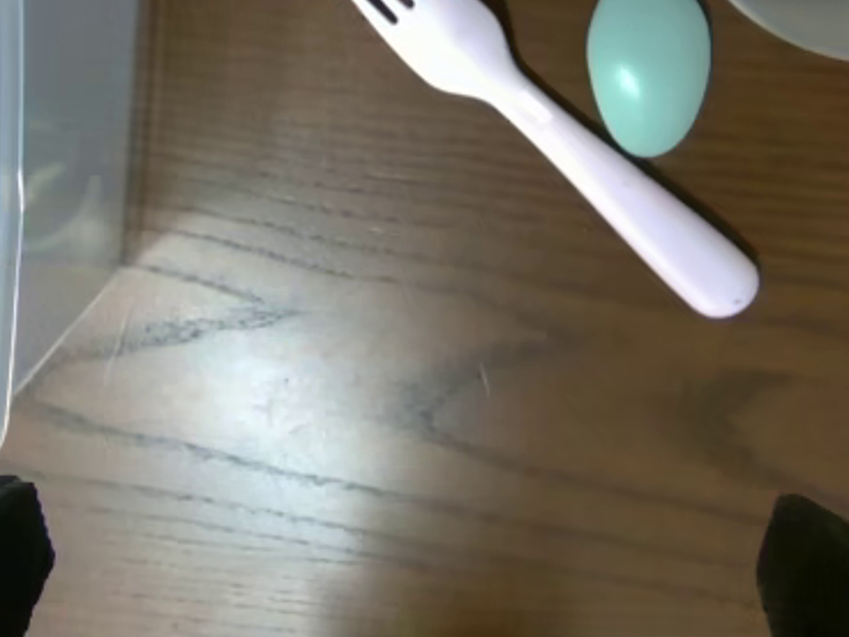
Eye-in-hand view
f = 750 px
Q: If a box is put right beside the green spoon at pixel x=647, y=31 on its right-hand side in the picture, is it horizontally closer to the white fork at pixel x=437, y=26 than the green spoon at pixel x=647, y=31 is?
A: no
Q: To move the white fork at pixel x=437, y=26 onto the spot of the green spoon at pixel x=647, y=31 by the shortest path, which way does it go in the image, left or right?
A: right
